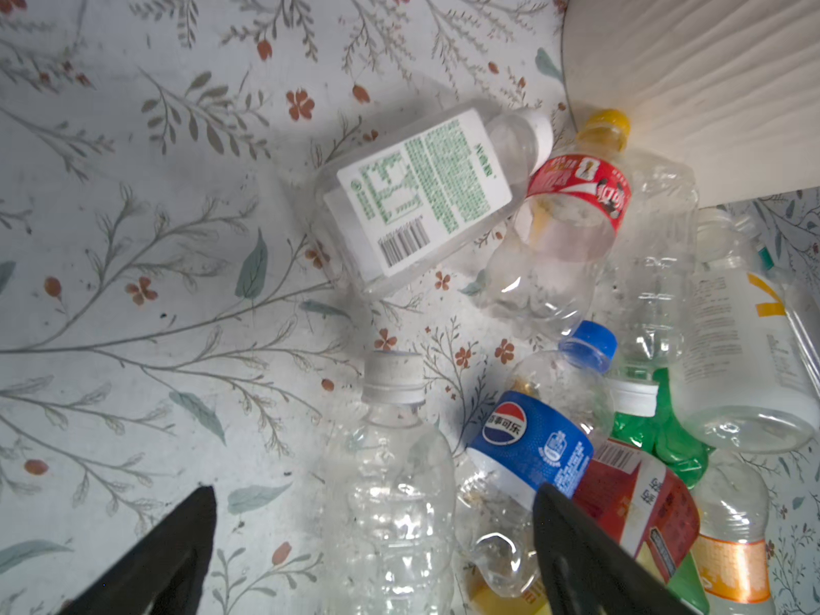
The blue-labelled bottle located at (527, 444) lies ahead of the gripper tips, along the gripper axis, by seventy-one millimetres.
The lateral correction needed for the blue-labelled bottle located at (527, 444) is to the right.
